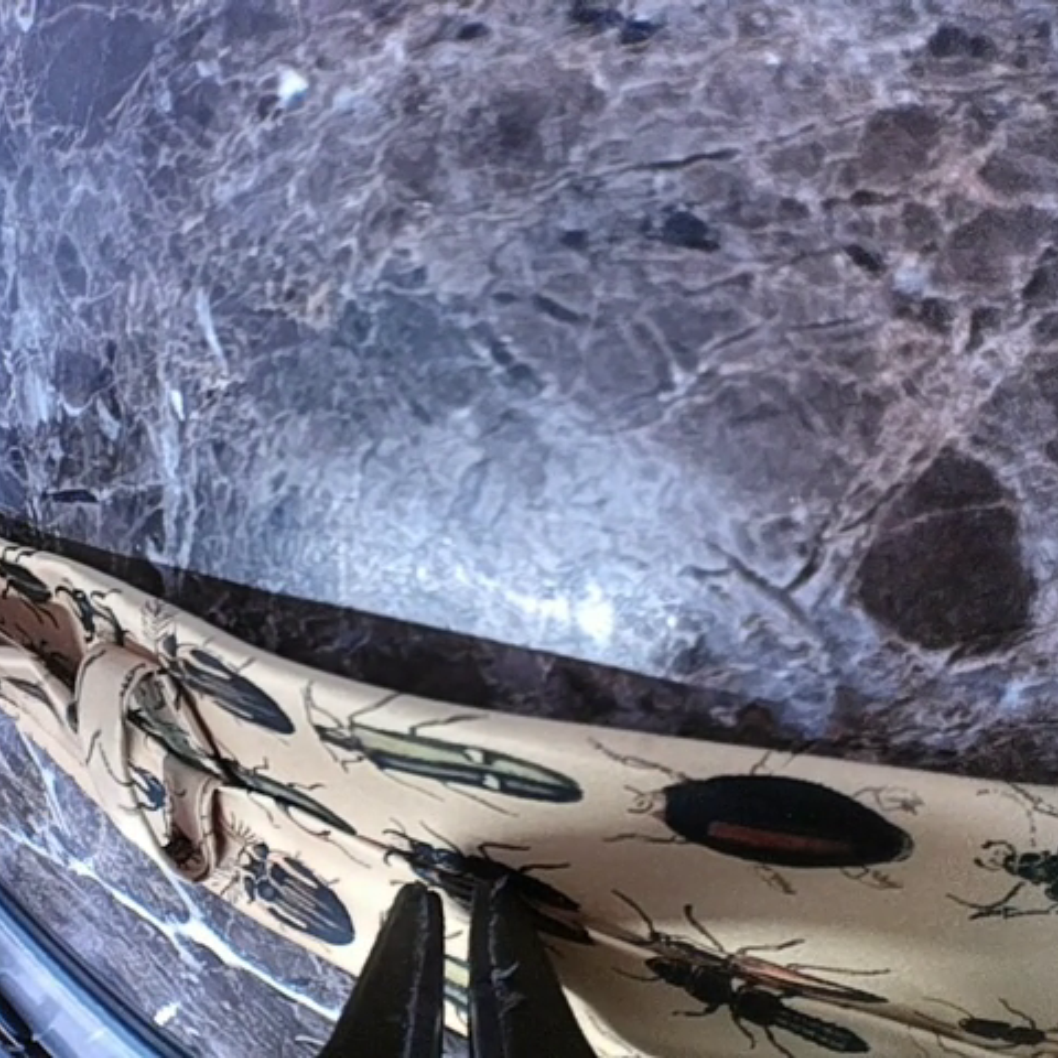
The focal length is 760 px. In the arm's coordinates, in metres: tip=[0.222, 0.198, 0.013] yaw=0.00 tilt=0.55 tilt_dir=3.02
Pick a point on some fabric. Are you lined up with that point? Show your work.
Fabric: pixel (741, 902)
Where the gripper would land: (463, 904)
Offset right in the picture ≈ 0.035 m
Offset up in the picture ≈ 0.021 m
Picture right, in the arm's axes = (cos(yaw), sin(yaw)) = (cos(0.00), sin(0.00)) = (1.000, 0.000)
Picture up, in the arm's axes = (-sin(yaw), cos(yaw)) = (0.000, 1.000)
Move = offset right · picture right + offset up · picture up = 0.035 · (1.000, 0.000) + 0.021 · (0.000, 1.000) = (0.035, 0.021) m
Target = tip + move = (0.222, 0.198) + (0.035, 0.021) = (0.257, 0.219) m
Distance to move = √(0.035² + 0.021²) = 0.041 m
Lined up (within 0.02 m)? 0.041 ≥ 0.02, so no
